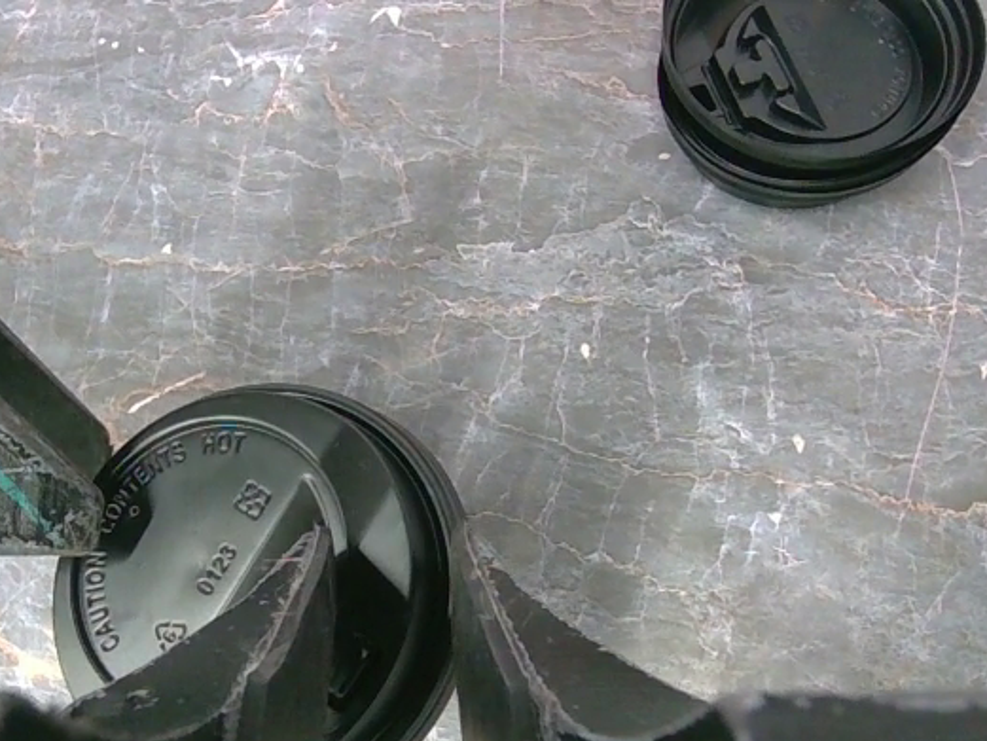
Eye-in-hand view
Robot self-check: advance 8 centimeters in gripper direction; still short of the black lid seen at (813,86)? Format: JSON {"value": true}
I need to line up with the black lid seen at (813,86). How far sideways (cm)? Roughly is fine. Format: JSON Count right as positive. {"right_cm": 13}
